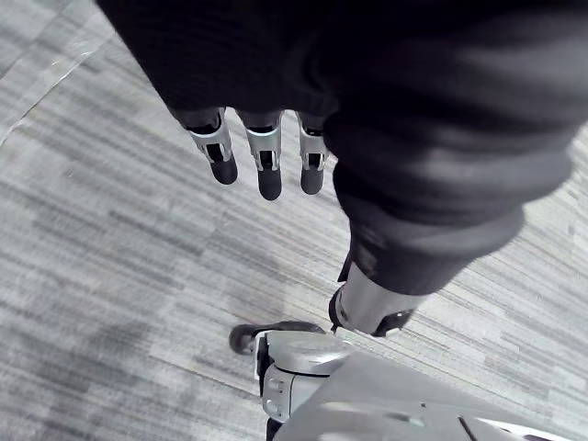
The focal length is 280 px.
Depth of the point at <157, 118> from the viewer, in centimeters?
55
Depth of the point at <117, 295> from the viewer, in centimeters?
49
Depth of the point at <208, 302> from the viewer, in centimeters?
53
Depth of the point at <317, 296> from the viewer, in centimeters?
59
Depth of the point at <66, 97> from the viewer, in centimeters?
51
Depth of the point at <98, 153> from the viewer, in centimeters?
52
